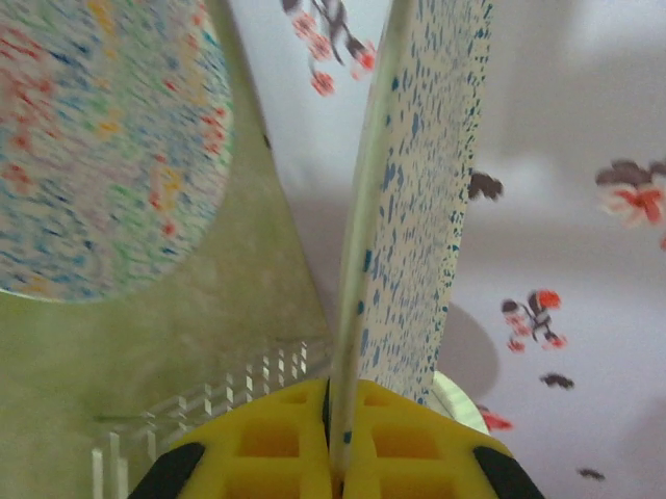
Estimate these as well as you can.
Question: Please estimate how far the multicoloured speckled plate at [94, 146] lies from pixel [331, 117].
[A] 0.05 m
[B] 0.11 m
[C] 0.22 m
[D] 0.47 m
Answer: C

Question: I'd like the distance from the camera to the multicoloured speckled plate at [94, 146].
[A] 0.11 m
[B] 0.05 m
[C] 0.03 m
[D] 0.24 m
Answer: D

Question: Which one is deeper in the image, pixel [630, 98] or pixel [331, 117]?
[A] pixel [630, 98]
[B] pixel [331, 117]
Answer: B

Question: Distance between pixel [630, 98] and pixel [538, 88] please
[A] 0.11 m
[B] 0.07 m
Answer: B

Question: How far away from the viewer does pixel [333, 135] sit?
[A] 0.19 m
[B] 0.41 m
Answer: B

Question: Where along the depth axis is pixel [142, 329], counting from the camera?
[A] 0.29 m
[B] 0.54 m
[C] 0.16 m
Answer: A

Question: Would you say pixel [538, 88] sits under 0.8 m away from the camera?
[A] Yes
[B] No
Answer: A

Question: Which is nearer to the camera, would you say: pixel [626, 201] or pixel [103, 136]?
[A] pixel [103, 136]
[B] pixel [626, 201]
Answer: A

